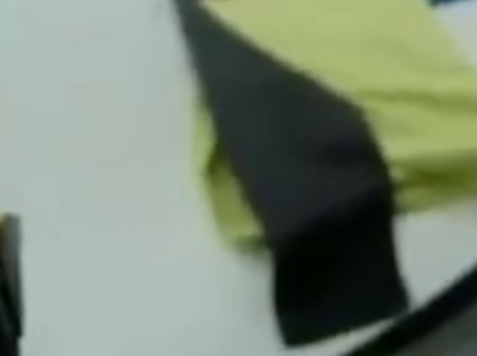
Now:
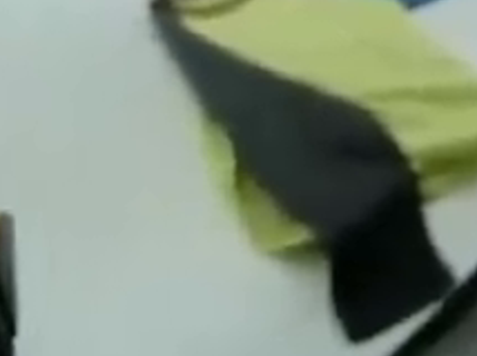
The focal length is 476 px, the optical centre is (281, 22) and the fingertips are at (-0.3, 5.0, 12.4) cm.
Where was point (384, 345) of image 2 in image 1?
[321, 355]
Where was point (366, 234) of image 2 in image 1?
[320, 238]
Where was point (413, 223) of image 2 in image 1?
[383, 234]
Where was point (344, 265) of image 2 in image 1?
[291, 266]
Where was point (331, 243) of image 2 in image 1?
[277, 242]
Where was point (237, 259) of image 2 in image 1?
[200, 246]
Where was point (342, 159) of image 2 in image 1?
[316, 157]
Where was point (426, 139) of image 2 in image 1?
[411, 147]
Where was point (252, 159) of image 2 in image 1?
[230, 146]
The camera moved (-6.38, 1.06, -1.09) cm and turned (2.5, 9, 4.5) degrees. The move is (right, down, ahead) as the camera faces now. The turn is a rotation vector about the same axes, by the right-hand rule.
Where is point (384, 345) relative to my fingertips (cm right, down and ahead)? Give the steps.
Same point in image 1: (321, 355)
Lens distortion: too large to triangulate
Estimated depth ≈ 24.7 cm
Right of the camera ≈ 6.6 cm
Down from the camera ≈ 20.7 cm
From the fingertips = (right, down, depth) − fingertips = (6.6, 20.7, 24.7) − (-0.3, 5.0, 12.4) = (6.9, 15.7, 12.3) cm
Would the fingertips close on that exact spot? no
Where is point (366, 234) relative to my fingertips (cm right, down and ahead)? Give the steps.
Same point in image 1: (320, 238)
Lens distortion: large, but it mostly cancels out here
With the camera's turn undone = (320, 238) rotated by (-2.5, -9, -4.5) degrees = (263, 262)
Parallax in x = 263 − 366 = -103 px
Pixels from centre = 263 − 281 = -18 px
Depth = (focal length × move right − pixels from centre × move ahead) ÷ parallax = (476 × (-6.38) − (-18) × (-1.09)) ÷ (-103) = (-3036.88 − 19.62) ÷ (-103) = -3056.5 ÷ (-103) = 29.7 cm
Right of the camera ≈ 5.8 cm
Down from the camera ≈ 14.5 cm
From the fingertips = (right, down, depth) − fingertips = (5.8, 14.5, 29.7) − (-0.3, 5.0, 12.4) = (6.1, 9.5, 17.3) cm
Would the fingertips close on that exact spot? no
